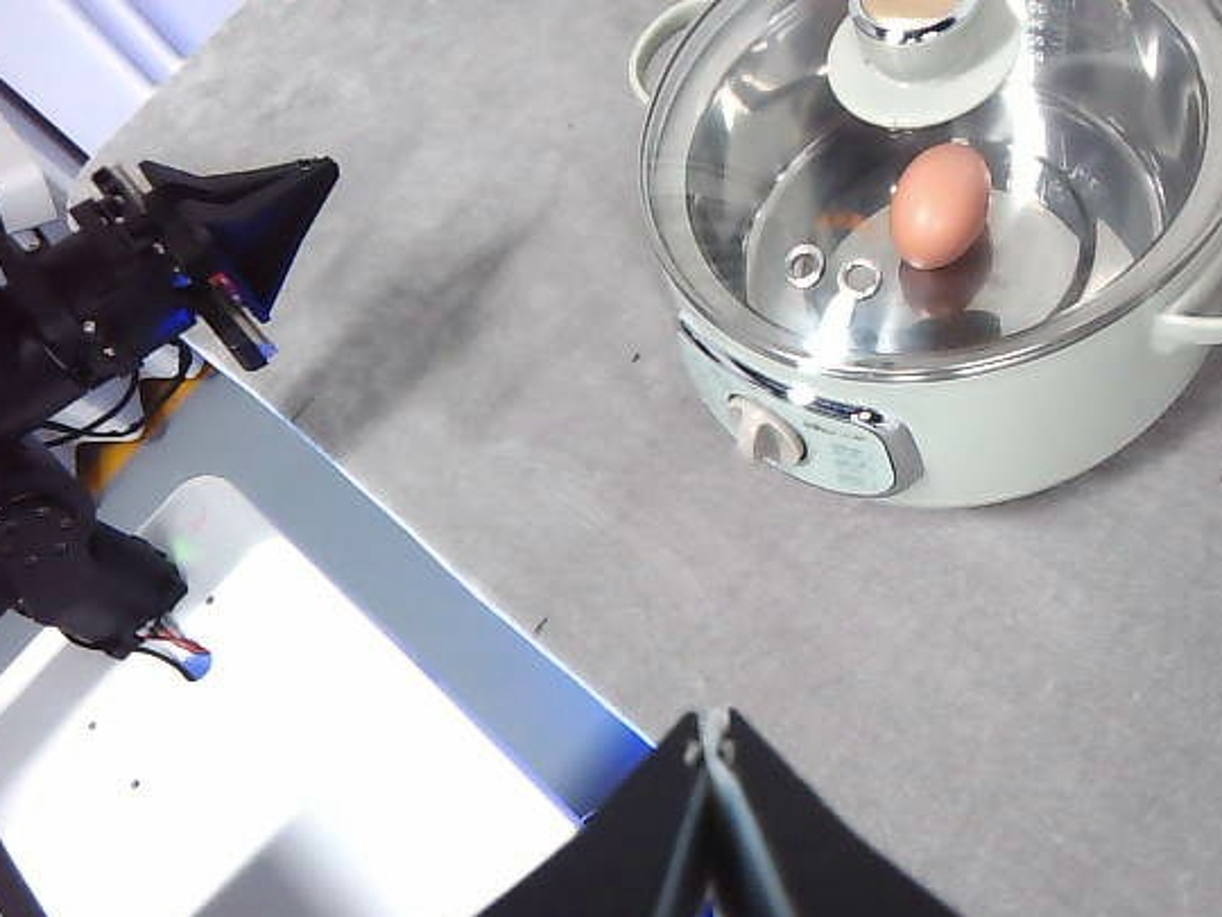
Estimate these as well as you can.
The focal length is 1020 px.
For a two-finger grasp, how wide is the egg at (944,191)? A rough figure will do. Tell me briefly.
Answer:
Looks like 41 mm.
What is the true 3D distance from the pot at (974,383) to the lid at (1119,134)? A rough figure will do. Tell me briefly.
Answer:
approx 170 mm
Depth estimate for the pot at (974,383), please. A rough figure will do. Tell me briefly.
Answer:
364 mm, roughly.
